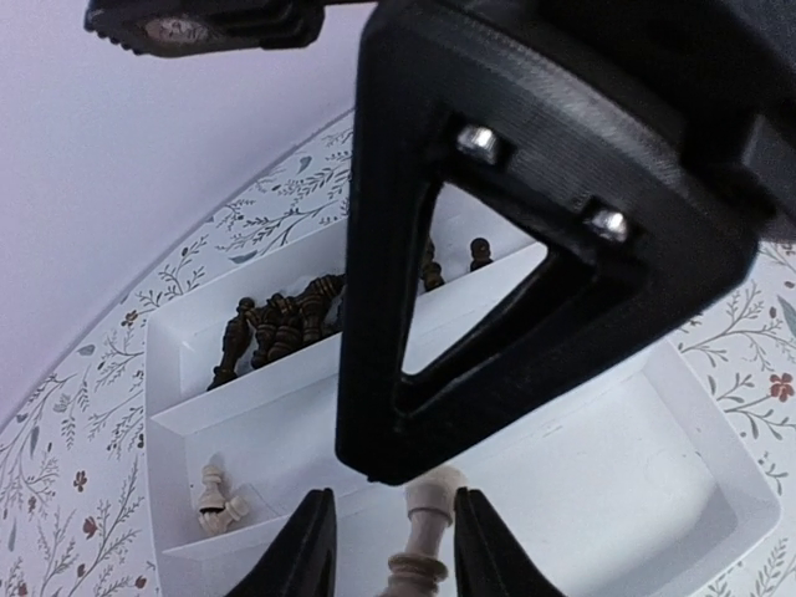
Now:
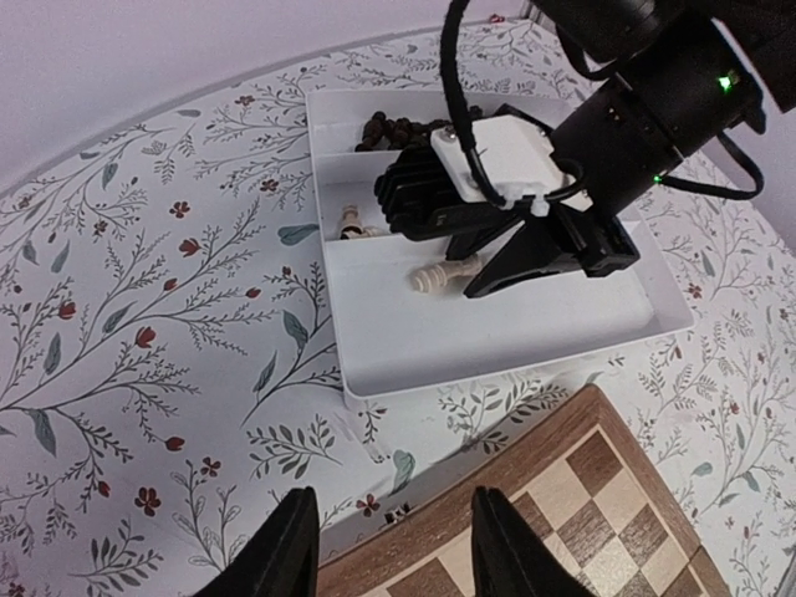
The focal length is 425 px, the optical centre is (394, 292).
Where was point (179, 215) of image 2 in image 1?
[80, 488]
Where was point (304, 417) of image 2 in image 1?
out of view
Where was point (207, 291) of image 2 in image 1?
[106, 579]
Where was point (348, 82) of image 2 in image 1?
[227, 251]
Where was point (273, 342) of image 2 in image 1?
out of view
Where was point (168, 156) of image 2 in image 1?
[70, 412]
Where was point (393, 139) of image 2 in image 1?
[259, 339]
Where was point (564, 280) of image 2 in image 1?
[532, 494]
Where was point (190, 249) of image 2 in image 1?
[91, 529]
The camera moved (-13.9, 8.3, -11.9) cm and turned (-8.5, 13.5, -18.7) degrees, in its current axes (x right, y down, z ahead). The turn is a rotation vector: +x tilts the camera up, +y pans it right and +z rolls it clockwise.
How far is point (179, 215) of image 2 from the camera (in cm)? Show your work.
Match in image 1: (80, 488)
Lens distortion: too large to triangulate
Depth ≈ 29.6 cm
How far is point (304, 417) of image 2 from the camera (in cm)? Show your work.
Match in image 1: out of view, so can't triangulate
Depth ≈ 23.7 cm
